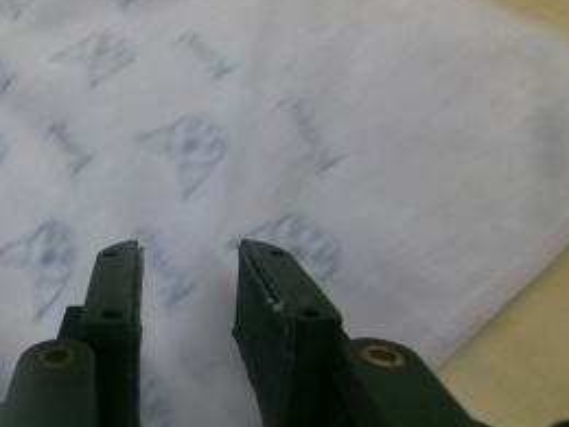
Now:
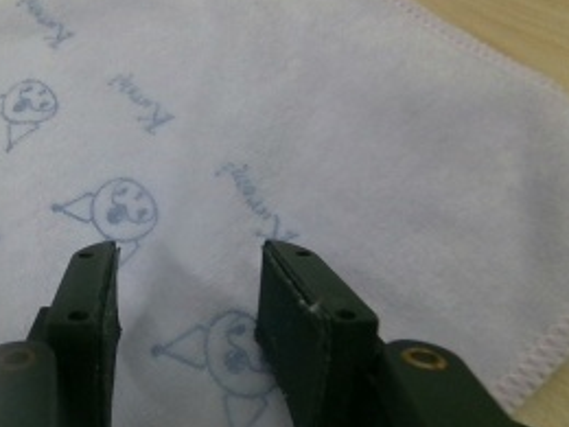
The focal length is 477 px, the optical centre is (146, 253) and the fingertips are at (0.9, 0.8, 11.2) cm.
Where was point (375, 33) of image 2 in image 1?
out of view
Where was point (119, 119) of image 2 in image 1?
[187, 67]
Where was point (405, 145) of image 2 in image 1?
[431, 88]
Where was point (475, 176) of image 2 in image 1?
[491, 110]
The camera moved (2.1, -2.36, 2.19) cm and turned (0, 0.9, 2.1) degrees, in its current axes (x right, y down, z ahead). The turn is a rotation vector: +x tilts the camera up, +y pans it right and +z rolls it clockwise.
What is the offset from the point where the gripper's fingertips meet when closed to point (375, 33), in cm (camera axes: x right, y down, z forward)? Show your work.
Match in image 1: out of view, so can't triangulate
Depth by eye ≈ 14.1 cm
Right of the camera = (x − centre x) × depth / focal length = (375 − 146) × 14.1 / 477 = 6.8 cm
Down from the camera = (y − centre y) × depth / focal length = (33 − 253) × 14.1 / 477 = -6.5 cm
From the fingertips = (right, down, depth) − fingertips = (6.8, -6.5, 14.1) − (0.9, 0.8, 11.2) = (5.9, -7.3, 2.9) cm
Between the fingers? no
